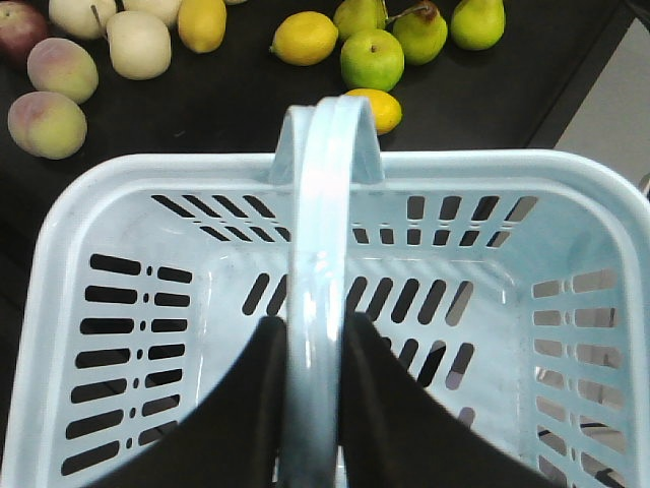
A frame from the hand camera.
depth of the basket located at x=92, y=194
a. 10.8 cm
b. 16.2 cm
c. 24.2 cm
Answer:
c
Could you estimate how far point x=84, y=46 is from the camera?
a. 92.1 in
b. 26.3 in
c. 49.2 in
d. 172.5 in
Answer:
b
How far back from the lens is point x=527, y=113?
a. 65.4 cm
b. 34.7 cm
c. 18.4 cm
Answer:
a
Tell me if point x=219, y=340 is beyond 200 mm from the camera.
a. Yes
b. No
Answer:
a
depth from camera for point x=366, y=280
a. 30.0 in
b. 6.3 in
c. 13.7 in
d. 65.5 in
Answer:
c
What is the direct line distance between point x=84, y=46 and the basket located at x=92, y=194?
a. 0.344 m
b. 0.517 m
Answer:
b
